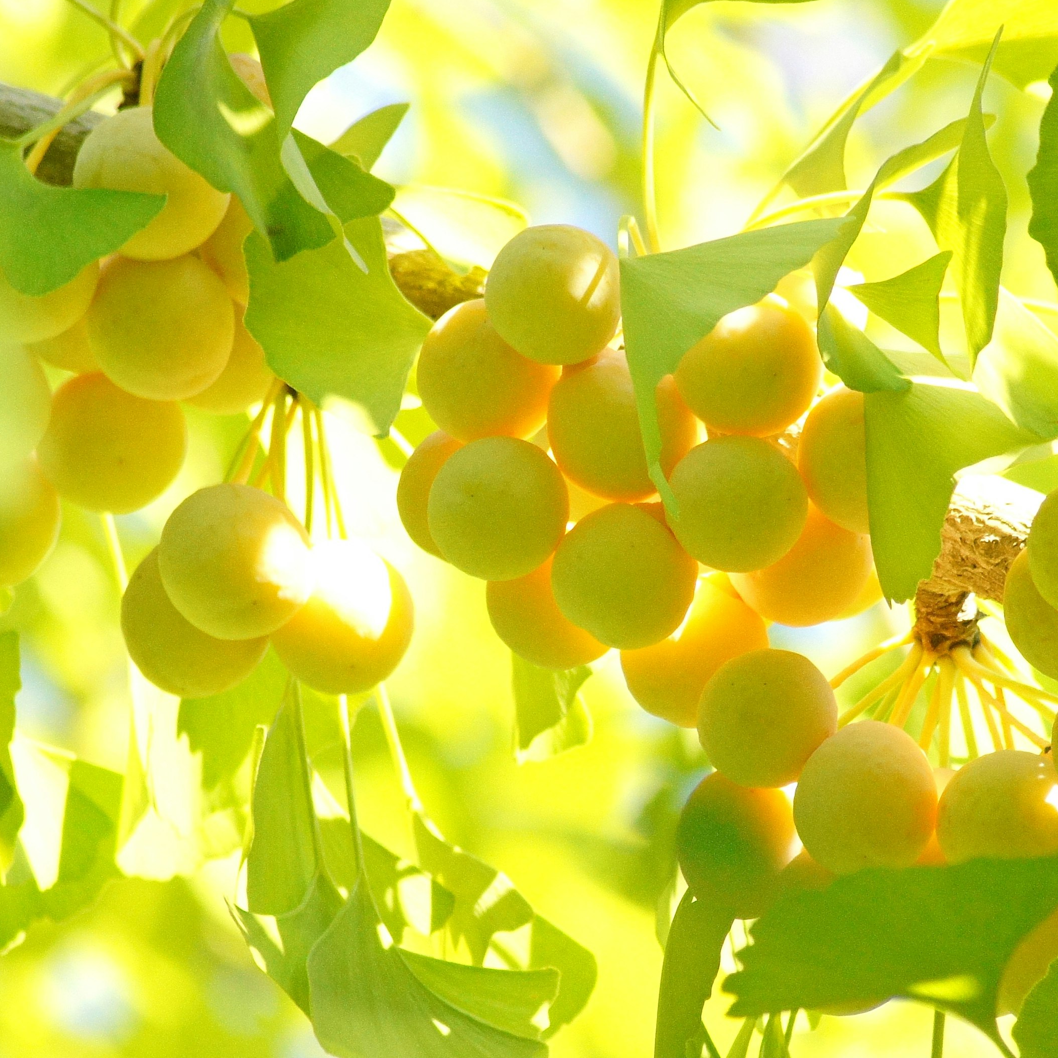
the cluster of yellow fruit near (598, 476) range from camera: 36 centimeters
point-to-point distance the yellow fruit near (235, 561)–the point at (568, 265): 8 centimeters
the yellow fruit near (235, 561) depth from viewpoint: 37 centimeters
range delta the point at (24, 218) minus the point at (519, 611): -5 centimeters
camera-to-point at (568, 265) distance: 35 centimeters
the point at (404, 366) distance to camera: 38 centimeters
